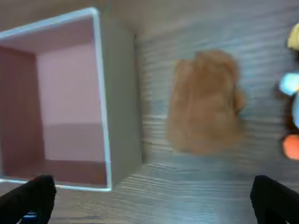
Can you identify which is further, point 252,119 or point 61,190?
point 61,190

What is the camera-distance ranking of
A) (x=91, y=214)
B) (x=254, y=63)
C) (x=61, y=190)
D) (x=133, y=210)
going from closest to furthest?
(x=254, y=63) → (x=133, y=210) → (x=91, y=214) → (x=61, y=190)

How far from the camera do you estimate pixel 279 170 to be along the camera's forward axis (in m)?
0.246

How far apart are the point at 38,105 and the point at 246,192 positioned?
13.89 inches

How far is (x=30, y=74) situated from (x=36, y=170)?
160mm

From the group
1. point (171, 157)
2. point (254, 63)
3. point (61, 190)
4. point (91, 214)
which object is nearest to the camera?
point (254, 63)

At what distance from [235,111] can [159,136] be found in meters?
0.107

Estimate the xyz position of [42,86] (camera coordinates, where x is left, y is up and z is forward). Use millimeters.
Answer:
(194, 47, 378)

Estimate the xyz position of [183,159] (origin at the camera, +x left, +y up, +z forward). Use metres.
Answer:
(-0.048, -0.067, 0.289)

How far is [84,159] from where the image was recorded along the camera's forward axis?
0.349 m

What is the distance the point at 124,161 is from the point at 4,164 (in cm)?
18.5

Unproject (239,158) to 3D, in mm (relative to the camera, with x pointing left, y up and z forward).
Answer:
(-115, -59, 262)

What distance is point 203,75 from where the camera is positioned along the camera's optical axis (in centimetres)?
26.4

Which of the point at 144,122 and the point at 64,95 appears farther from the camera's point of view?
the point at 64,95

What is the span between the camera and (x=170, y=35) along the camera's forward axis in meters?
0.289

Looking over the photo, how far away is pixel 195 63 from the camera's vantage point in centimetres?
27.3

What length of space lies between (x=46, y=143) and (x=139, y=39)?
249mm

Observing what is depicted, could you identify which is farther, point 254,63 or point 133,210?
point 133,210

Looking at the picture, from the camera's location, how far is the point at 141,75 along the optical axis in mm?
306

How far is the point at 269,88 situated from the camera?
0.246 metres

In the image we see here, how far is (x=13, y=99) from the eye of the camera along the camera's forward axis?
0.317 metres

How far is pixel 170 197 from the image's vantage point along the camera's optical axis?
0.978 feet

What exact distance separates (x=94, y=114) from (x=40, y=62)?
146mm
